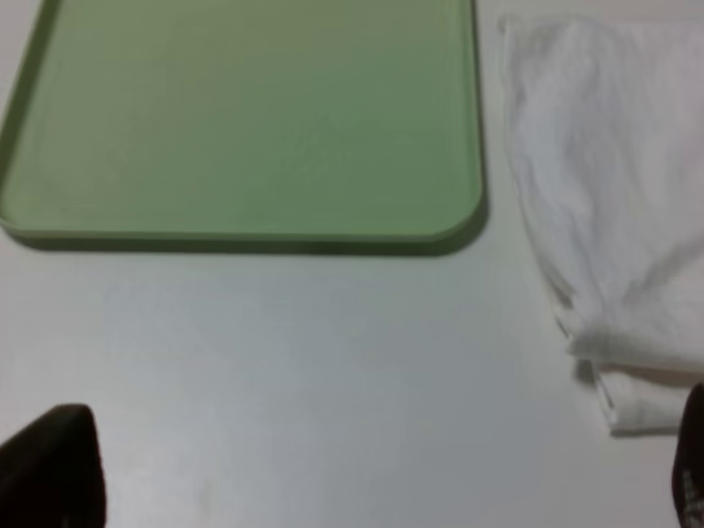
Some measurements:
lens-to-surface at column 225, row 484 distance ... 33.1 cm.
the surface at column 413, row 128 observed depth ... 42.0 cm.
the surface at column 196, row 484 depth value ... 33.2 cm.
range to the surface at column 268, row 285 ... 37.9 cm.
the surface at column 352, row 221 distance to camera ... 39.3 cm.
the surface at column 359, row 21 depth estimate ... 46.1 cm.
